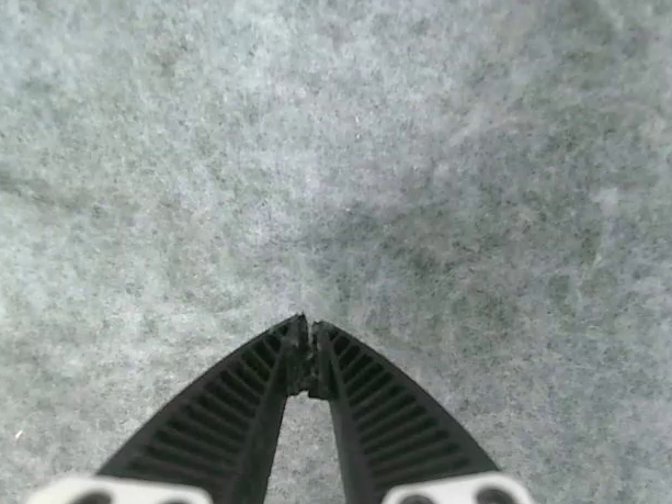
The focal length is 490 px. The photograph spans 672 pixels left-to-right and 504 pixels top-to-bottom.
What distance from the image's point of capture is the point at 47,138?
0.14 metres

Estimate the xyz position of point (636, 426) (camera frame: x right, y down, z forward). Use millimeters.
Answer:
(86, 50, 139)

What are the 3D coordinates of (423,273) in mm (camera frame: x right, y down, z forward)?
(24, 6, 136)

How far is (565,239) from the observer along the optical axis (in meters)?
0.13

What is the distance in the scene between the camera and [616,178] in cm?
13.1

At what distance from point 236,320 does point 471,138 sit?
8.1cm

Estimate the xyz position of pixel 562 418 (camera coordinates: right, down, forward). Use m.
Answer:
(0.064, 0.047, 0.140)

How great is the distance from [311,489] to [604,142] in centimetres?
12.6

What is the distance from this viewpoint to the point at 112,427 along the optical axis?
143 millimetres

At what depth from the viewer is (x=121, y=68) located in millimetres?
134

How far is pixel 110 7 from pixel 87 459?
125 millimetres

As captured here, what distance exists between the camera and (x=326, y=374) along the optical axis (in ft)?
0.37

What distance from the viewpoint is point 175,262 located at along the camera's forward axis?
0.454 feet

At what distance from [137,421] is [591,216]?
139 millimetres

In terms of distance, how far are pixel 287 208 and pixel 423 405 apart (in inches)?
2.59

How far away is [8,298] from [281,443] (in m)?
0.09

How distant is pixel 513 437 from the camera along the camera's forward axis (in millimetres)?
140

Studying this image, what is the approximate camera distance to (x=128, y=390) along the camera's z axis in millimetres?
142
